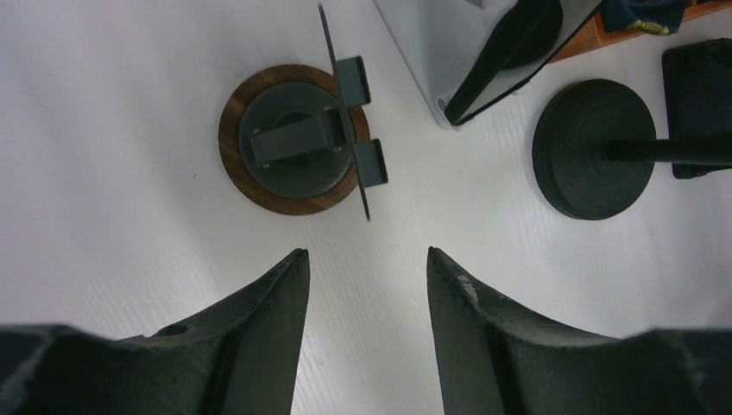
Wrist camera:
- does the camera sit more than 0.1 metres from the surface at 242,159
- yes
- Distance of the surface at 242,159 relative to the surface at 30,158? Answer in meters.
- 0.11 metres
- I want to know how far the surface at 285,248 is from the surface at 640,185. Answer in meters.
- 0.29 metres
